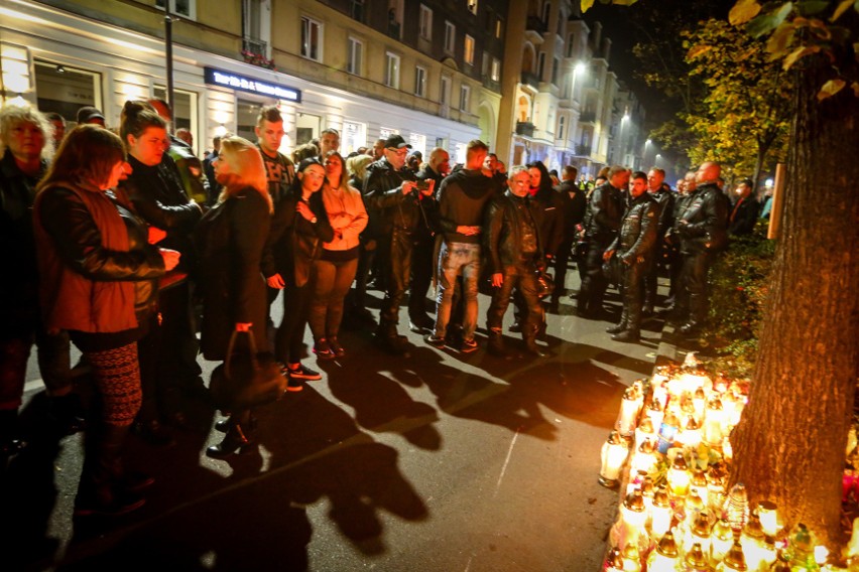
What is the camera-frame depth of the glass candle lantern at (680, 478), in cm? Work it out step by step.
Edges: (682, 454), (676, 496)
Actual size across the view ≈ 23.7 cm
Apparent size = √((682 - 676)² + (496 - 454)²) = 42 px
Focal length ≈ 530 px
Distance from the camera = focal length × actual size / apparent size = 530 × 23.7 / 42 = 299.1 cm
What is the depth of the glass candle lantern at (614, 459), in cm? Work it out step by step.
Edges: (620, 433), (602, 485)
Actual size across the view ≈ 38.1 cm
Apparent size = √((620 - 602)² + (485 - 433)²) = 55 px
Distance from the camera = focal length × actual size / apparent size = 530 × 38.1 / 55 = 367.1 cm
